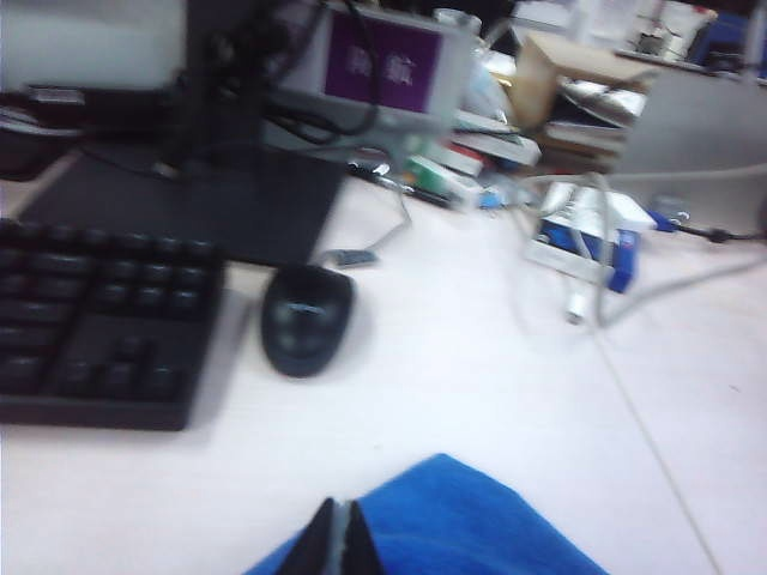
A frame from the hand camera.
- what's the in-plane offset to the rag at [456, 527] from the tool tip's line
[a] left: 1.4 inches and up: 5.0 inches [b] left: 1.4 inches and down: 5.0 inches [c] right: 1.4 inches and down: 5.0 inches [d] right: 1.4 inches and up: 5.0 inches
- c
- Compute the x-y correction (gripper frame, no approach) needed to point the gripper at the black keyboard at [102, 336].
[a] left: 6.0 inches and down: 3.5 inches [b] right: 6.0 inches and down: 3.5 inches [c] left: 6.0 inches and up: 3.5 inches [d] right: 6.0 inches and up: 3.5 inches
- a
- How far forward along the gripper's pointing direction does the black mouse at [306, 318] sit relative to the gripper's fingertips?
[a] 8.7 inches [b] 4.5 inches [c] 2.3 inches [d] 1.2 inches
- a
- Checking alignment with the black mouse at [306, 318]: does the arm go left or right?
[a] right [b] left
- b
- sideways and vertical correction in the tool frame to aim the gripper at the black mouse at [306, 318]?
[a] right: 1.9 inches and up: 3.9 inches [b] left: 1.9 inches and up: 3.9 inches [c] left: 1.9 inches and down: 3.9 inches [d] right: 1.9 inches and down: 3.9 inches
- c
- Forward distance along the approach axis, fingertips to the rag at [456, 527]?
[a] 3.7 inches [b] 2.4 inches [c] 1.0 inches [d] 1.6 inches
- a
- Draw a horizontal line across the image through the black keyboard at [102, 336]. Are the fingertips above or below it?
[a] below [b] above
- a
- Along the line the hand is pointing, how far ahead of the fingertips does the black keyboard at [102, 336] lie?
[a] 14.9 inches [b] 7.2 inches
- b
